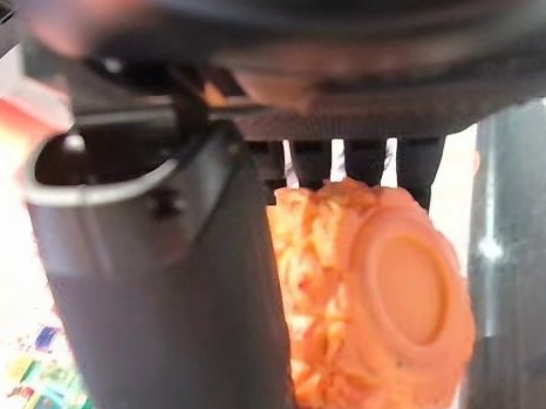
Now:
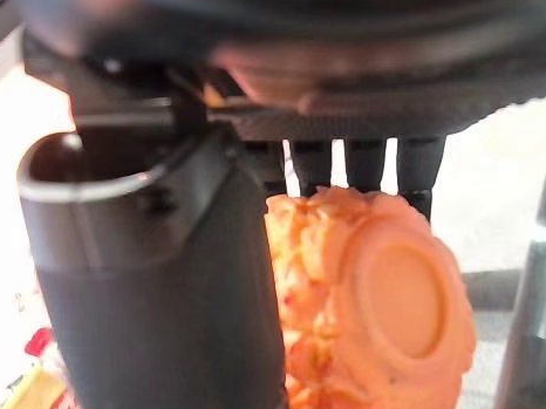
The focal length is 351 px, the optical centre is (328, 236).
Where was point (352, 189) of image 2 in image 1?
moved
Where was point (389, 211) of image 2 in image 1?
moved
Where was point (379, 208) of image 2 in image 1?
moved
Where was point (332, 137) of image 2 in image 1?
on the gripper
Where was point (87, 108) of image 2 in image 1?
on the gripper
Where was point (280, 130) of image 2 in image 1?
on the gripper
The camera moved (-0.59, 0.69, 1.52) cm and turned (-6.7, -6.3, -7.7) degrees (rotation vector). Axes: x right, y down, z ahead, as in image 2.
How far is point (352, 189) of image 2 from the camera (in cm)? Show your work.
Match in image 1: it moved, so can't triangulate
Depth by eye ≈ 11.6 cm
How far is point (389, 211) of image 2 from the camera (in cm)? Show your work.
Match in image 1: it moved, so can't triangulate
Depth by eye ≈ 10.7 cm
